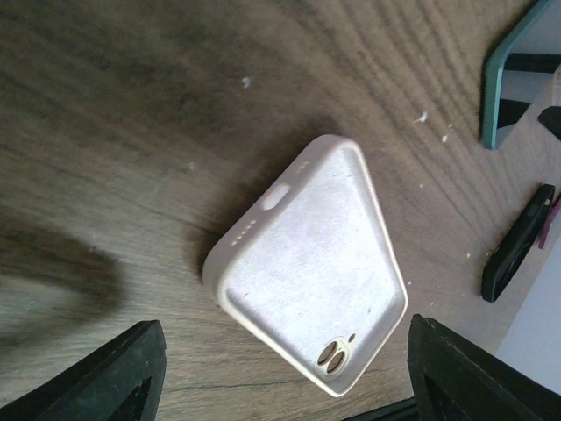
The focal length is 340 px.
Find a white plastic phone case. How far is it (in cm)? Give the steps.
Position in the image: (304, 271)
Endpoints: (263, 341), (377, 200)
Span in the image = sqrt((377 - 263)**2 + (341 - 200)**2) = 181 px
Actual span ~ 7.7 cm
Depth = focal length * actual span / span in the image = 340 * 7.7 / 181 = 14.5 cm
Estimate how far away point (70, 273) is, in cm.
8.8
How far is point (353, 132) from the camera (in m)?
0.142
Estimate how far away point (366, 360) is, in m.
0.213
